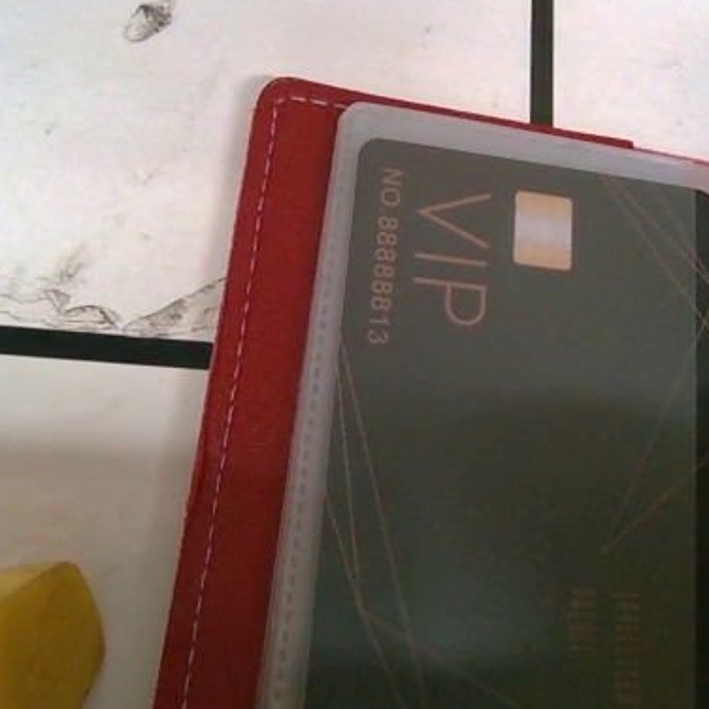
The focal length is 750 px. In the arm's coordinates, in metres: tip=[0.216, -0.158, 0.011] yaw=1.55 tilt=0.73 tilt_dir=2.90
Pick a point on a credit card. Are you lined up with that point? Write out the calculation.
Credit card: at (519, 604)
Going straight down, the gripper lands at: (437, 598)
Error right in the image ≈ 0.009 m
Error up in the image ≈ -0.001 m
Image right, in the arm's axes = (cos(yaw), sin(yaw)) = (cos(1.55), sin(1.55)) = (0.021, 1.000)
Image up, in the arm's axes = (-sin(yaw), cos(yaw)) = (-1.000, 0.021)
Move = error right × image right + error up × image up = 0.009 × (0.021, 1.000) + (-0.001) × (-1.000, 0.021) = (0.001, 0.009) m
New position = tip + move = (0.216, -0.158) + (0.001, 0.009) = (0.217, -0.149) m
Distance to move = √(0.001² + 0.009²) = 0.009 m
Lined up (within 0.02 m)? 0.009 < 0.02, so yes
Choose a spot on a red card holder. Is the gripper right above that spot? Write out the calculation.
Red card holder: at (206, 698)
Going straight down, the gripper lands at: (437, 598)
Error right in the image ≈ -0.028 m
Error up in the image ≈ -0.011 m
Image right, in the arm's axes = (cos(yaw), sin(yaw)) = (cos(1.55), sin(1.55)) = (0.021, 1.000)
Image up, in the arm's axes = (-sin(yaw), cos(yaw)) = (-1.000, 0.021)
Move = error right × image right + error up × image up = -0.028 × (0.021, 1.000) + (-0.011) × (-1.000, 0.021) = (0.010, -0.028) m
New position = tip + move = (0.216, -0.158) + (0.010, -0.028) = (0.226, -0.186) m
Distance to move = √(0.010² + (-0.028)²) = 0.030 m
Lined up (within 0.02 m)? 0.030 ≥ 0.02, so no
